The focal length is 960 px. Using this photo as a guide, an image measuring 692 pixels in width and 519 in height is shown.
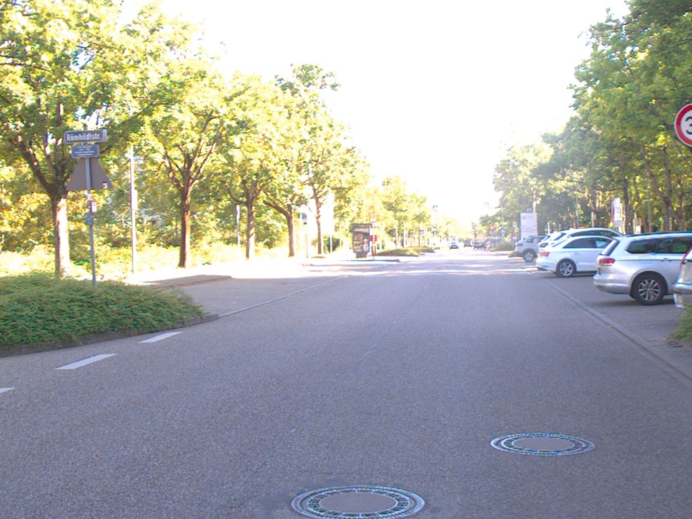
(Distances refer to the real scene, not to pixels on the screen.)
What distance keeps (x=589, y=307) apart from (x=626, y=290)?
35.9 inches

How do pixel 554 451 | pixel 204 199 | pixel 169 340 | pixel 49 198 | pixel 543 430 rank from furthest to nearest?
pixel 204 199, pixel 49 198, pixel 169 340, pixel 543 430, pixel 554 451

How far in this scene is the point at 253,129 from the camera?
37507mm

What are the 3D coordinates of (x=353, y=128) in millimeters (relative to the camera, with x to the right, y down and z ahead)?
(631, -9966, 76252)

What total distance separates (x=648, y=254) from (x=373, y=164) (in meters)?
55.9

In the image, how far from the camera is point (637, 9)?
46.3ft

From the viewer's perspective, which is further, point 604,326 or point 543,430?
point 604,326

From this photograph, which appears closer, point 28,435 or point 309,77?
point 28,435

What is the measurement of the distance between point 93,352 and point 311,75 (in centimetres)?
3646

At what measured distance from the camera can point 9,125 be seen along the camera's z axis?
27.2 m

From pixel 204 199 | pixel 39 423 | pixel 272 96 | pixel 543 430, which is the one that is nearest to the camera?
pixel 543 430

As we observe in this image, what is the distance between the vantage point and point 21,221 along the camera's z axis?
34215 mm

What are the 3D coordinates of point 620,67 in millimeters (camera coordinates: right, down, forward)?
(11066, -7359, 38005)

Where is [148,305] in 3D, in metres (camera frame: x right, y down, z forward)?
(-3.45, 0.76, 17.07)

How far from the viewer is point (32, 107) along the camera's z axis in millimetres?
25752

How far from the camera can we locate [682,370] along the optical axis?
10.9m

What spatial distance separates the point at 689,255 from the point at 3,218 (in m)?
26.9

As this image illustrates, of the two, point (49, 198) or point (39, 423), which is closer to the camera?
point (39, 423)

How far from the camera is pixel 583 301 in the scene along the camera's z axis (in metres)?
21.9

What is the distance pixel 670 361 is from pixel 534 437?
4.97m

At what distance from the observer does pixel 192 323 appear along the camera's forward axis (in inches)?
709

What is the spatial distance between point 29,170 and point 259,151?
1148cm

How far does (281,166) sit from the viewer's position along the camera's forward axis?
45205 mm
